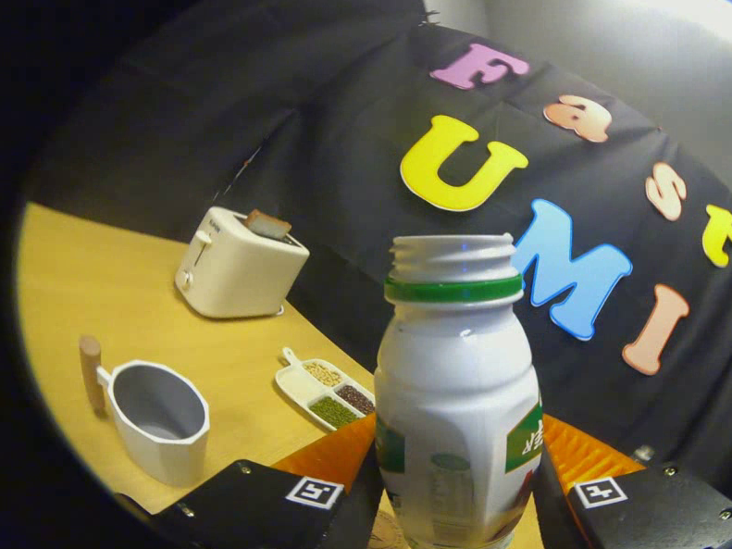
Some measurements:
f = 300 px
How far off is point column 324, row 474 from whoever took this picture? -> ~8.3 cm
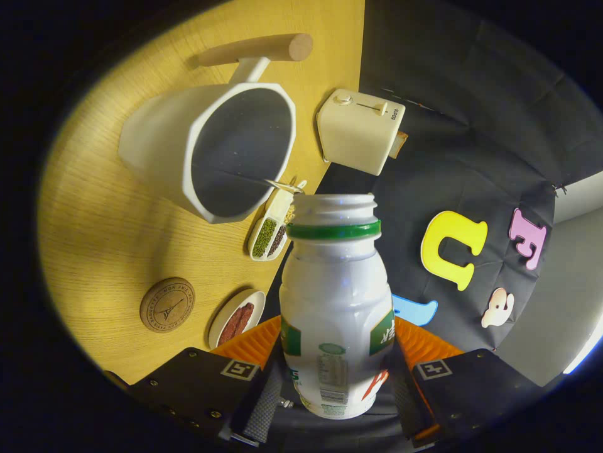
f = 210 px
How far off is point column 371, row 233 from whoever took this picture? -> ~8.4 cm
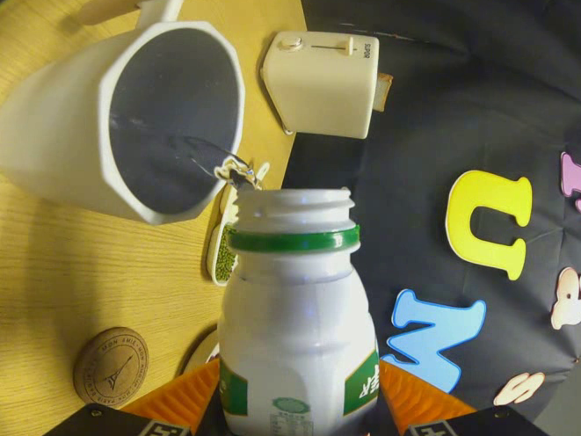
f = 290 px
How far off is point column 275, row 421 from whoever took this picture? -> ~7.5 cm
